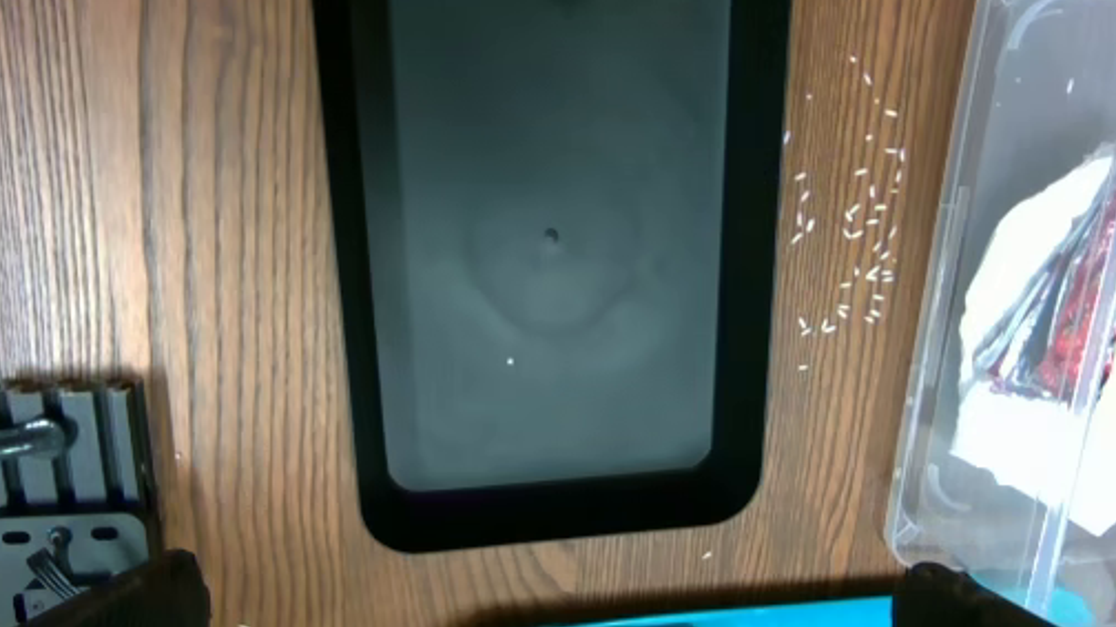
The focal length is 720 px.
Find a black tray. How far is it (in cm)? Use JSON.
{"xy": [554, 69], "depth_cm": 31.6}
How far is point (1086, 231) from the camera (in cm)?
33.5
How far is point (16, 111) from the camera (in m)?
0.288
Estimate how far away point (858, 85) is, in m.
0.341
